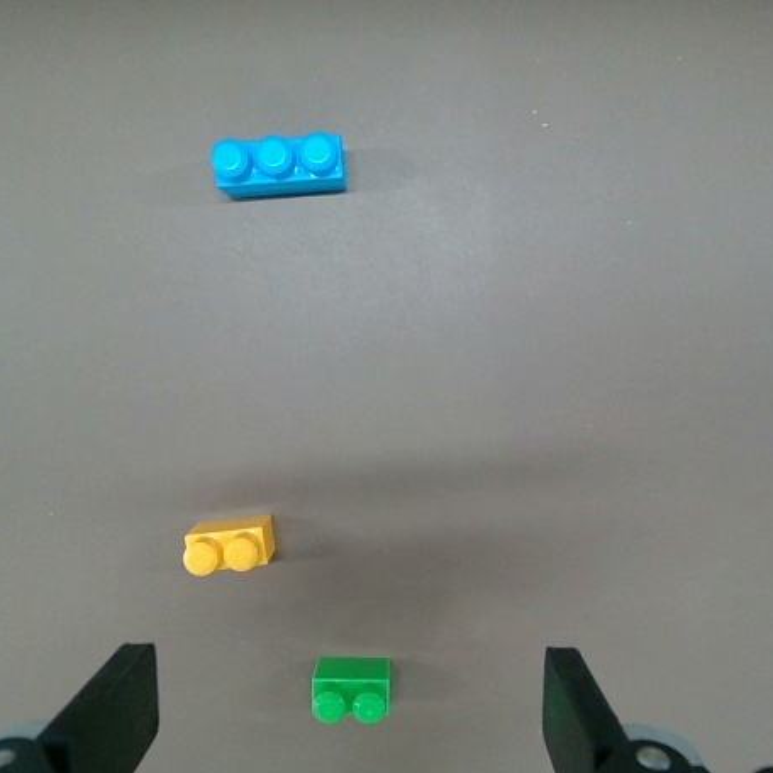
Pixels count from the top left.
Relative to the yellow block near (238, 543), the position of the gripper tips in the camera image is lower.
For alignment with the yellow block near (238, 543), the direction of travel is left.
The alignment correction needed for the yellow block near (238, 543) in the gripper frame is 11 centimeters left and 7 centimeters down.
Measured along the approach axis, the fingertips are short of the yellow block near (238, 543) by 33 centimeters.
